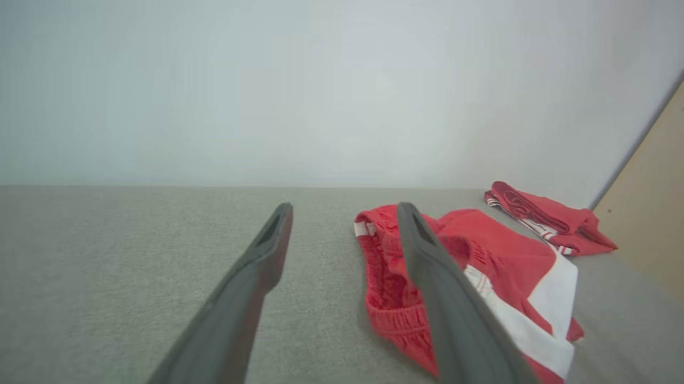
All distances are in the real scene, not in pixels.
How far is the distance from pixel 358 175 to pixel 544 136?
61.0cm

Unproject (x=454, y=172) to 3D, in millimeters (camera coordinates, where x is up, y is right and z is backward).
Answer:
(88, 318, -732)

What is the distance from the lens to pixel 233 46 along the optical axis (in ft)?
1.38

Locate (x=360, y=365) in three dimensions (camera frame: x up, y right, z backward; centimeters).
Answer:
(-11.8, 1.3, -18.6)

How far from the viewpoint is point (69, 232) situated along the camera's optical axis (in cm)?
22.8

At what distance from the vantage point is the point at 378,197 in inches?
16.78

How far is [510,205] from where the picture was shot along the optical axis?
18.35 inches

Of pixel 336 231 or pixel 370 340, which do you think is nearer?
pixel 370 340

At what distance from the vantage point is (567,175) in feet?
2.98

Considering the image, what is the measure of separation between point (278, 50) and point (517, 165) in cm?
76.2

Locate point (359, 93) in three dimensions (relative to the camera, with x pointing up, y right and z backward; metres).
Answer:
(0.228, 0.035, -0.530)

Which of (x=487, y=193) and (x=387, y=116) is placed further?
(x=387, y=116)

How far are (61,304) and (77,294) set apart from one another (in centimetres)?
1.1

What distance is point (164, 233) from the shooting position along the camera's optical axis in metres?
0.25

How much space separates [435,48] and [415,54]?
0.05 metres

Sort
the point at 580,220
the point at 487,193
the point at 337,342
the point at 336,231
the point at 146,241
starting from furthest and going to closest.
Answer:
the point at 487,193
the point at 580,220
the point at 336,231
the point at 146,241
the point at 337,342

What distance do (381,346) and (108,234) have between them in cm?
27.0

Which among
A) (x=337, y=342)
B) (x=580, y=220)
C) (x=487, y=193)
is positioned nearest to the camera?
(x=337, y=342)

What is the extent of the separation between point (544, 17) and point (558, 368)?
0.76 m

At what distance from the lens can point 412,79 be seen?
551mm

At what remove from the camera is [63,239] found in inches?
8.66

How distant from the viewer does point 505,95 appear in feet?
2.13

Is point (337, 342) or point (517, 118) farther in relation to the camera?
point (517, 118)
